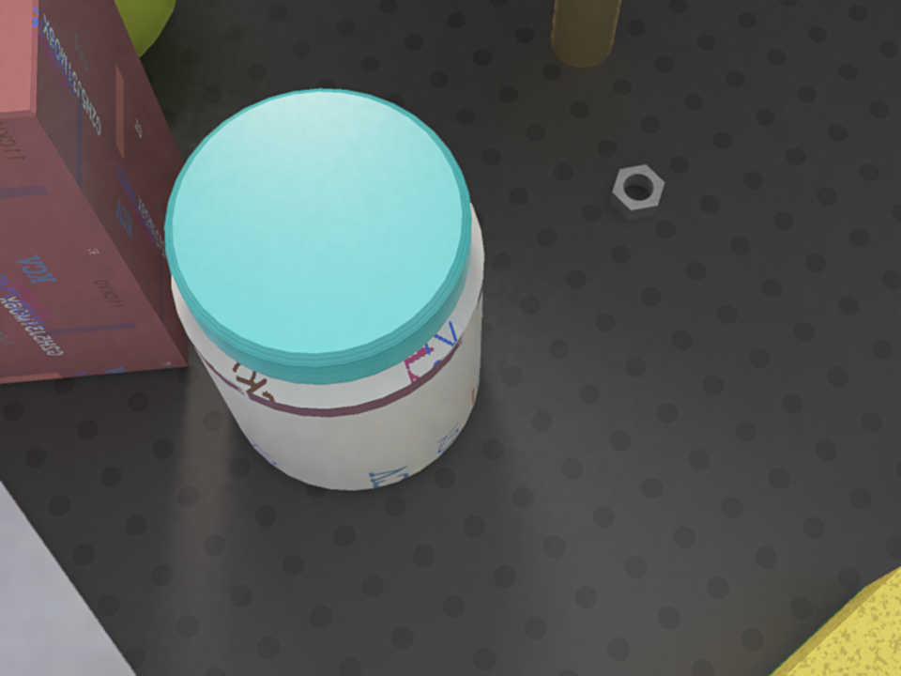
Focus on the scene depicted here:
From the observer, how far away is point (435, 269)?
0.245m

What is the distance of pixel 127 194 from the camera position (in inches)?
11.07

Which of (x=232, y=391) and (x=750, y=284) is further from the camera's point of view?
(x=750, y=284)

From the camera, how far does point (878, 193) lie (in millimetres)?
355

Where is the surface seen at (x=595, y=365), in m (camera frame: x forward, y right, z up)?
(0.338, 0.039, -0.007)

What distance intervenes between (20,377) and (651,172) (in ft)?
0.587

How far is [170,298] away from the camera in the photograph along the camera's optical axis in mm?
320

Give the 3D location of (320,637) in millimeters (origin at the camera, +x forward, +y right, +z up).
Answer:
(313, -32, -74)

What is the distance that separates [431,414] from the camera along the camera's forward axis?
287 mm

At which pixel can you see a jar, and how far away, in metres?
(331, 284), 0.244 metres

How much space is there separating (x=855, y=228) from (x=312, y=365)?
181 millimetres

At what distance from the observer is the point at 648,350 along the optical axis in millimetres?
339

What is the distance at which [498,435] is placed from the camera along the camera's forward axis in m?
0.331

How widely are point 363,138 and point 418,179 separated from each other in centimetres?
1.5

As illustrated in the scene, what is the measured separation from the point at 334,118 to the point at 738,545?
151 millimetres

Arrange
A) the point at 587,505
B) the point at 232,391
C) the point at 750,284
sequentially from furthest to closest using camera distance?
the point at 750,284
the point at 587,505
the point at 232,391

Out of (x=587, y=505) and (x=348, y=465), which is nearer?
(x=348, y=465)

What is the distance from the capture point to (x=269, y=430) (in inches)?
11.14
